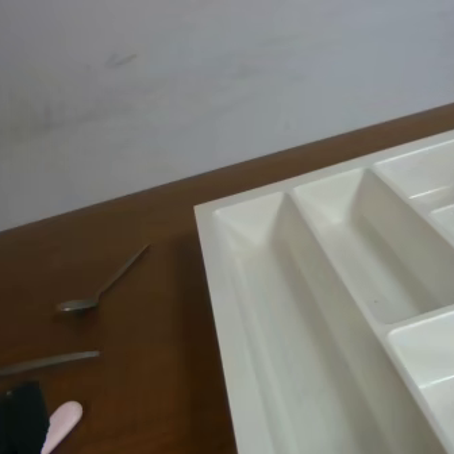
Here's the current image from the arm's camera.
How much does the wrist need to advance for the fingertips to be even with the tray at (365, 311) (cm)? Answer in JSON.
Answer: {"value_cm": 15.0}
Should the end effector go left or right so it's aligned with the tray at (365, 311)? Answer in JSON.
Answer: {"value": "right"}
